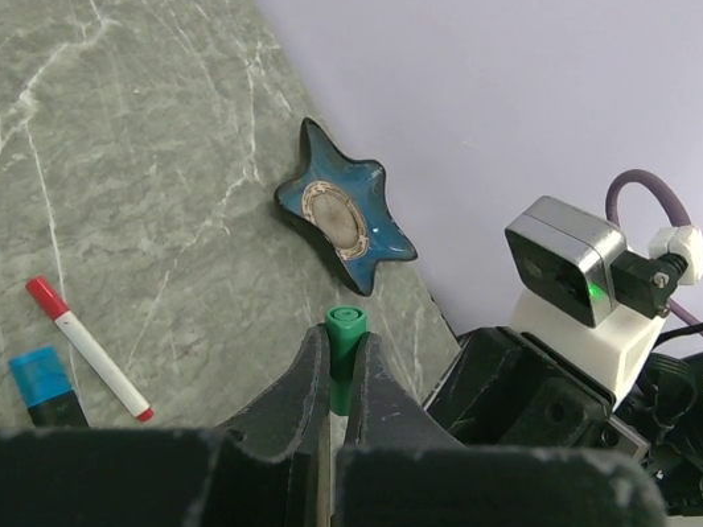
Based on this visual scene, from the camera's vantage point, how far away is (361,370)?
110 millimetres

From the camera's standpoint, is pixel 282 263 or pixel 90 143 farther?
pixel 282 263

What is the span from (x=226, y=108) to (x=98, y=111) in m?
0.15

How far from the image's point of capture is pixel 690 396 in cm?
22.2

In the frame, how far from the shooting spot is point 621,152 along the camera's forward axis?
1.944 ft

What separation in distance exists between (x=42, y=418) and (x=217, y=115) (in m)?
0.35

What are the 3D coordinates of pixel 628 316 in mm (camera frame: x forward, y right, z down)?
(194, 107, 20)

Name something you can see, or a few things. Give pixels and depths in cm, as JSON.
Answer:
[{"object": "red-capped white pen", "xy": [86, 351], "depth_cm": 35.9}, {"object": "small green pen cap", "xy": [344, 340], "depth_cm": 13.5}]

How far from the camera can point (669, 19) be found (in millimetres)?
529

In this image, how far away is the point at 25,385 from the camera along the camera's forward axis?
320 millimetres

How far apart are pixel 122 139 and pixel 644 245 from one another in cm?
58.1

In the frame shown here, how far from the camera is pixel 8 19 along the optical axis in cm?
43.4

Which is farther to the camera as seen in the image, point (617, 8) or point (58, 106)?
point (617, 8)

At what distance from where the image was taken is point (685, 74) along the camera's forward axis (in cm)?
54.0

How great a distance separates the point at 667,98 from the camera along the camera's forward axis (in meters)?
0.55

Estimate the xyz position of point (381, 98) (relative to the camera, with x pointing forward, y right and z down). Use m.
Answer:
(0.714, 0.041, -0.226)

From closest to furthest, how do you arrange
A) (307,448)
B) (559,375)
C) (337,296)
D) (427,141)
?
(307,448), (559,375), (337,296), (427,141)

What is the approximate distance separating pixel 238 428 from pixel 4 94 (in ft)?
1.42
